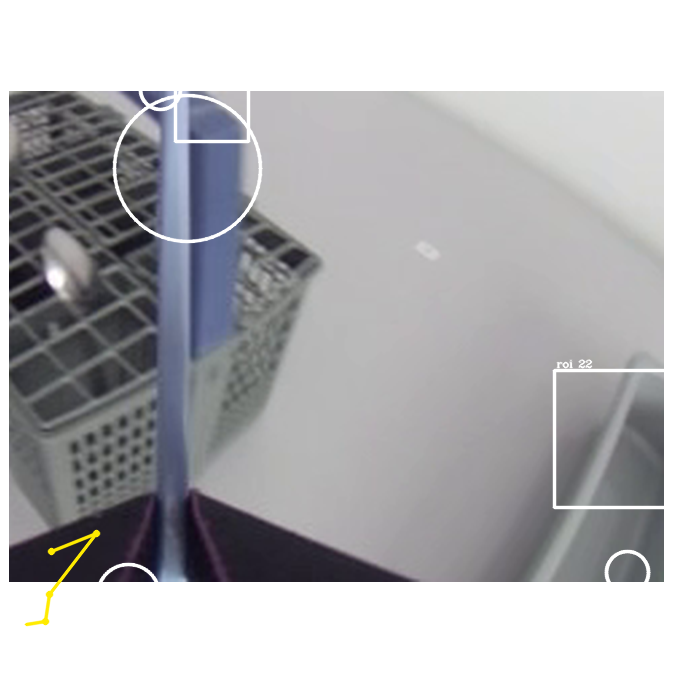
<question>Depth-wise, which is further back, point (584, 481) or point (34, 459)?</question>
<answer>point (584, 481)</answer>
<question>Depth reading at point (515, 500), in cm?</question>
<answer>roughly 36.7 cm</answer>
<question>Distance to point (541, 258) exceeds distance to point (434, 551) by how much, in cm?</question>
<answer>roughly 22.8 cm</answer>
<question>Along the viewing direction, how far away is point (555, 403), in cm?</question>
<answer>roughly 43.3 cm</answer>
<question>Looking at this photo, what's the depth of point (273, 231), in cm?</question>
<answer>roughly 27.6 cm</answer>
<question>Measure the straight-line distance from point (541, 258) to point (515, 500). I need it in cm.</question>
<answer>roughly 26.8 cm</answer>
